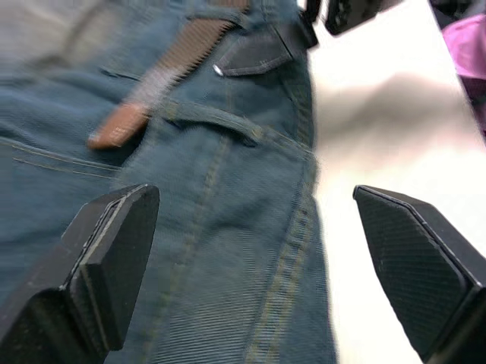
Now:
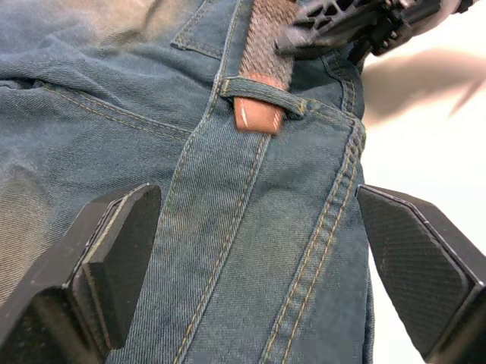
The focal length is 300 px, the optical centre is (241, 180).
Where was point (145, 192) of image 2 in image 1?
on the gripper
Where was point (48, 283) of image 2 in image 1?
on the gripper
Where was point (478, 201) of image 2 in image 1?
hidden
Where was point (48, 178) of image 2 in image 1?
out of view
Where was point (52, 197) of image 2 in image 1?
out of view
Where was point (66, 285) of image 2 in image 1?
on the gripper
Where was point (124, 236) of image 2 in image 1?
on the gripper
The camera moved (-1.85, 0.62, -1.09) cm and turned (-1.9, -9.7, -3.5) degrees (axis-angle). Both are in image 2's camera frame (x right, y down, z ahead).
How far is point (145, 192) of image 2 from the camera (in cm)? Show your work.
Match in image 1: it moves with the camera, so can't triangulate
Estimated depth ≈ 8.7 cm
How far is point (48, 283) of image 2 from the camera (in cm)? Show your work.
Match in image 1: it moves with the camera, so can't triangulate
Estimated depth ≈ 5.5 cm
